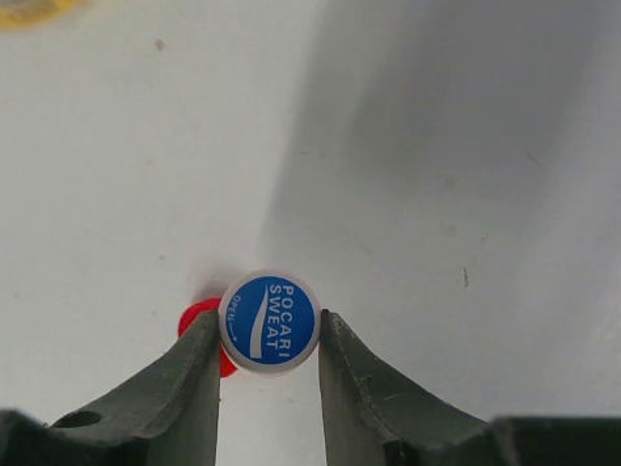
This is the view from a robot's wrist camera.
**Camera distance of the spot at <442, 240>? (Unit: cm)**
17.0

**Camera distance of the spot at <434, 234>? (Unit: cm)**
17.1

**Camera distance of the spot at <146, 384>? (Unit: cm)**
8.9

